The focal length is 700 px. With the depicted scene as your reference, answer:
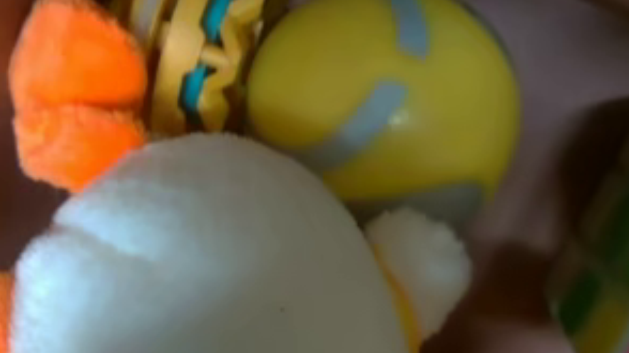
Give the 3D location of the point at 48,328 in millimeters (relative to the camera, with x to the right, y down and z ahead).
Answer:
(-37, 21, 93)

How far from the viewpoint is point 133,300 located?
0.093 meters

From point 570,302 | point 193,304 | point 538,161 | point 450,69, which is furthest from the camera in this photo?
point 538,161

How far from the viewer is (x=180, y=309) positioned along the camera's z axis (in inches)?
3.66

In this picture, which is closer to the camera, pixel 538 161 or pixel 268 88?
pixel 268 88

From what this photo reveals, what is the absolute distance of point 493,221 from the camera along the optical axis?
7.48 inches

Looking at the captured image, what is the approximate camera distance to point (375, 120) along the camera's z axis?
0.421ft

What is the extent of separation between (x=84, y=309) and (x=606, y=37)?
14.2cm

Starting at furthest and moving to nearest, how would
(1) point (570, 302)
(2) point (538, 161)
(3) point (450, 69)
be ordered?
(2) point (538, 161) > (1) point (570, 302) > (3) point (450, 69)

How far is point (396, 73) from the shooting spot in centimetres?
12.9

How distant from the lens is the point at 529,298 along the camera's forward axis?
193 mm

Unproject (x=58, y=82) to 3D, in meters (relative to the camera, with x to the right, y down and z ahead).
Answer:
(-0.046, -0.017, 0.124)

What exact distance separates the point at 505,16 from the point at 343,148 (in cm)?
7.4

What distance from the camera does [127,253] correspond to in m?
0.096

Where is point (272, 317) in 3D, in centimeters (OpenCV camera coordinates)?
(-0.6, 2.0, 9.6)

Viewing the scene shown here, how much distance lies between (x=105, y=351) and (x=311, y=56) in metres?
0.067

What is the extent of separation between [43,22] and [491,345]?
143 millimetres

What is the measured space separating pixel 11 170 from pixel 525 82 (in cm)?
12.5

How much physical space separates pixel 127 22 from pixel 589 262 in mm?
116

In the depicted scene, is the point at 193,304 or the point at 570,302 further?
the point at 570,302

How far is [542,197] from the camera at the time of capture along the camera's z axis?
187 mm

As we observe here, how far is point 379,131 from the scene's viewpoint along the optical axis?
0.422 feet

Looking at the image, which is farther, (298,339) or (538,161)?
(538,161)
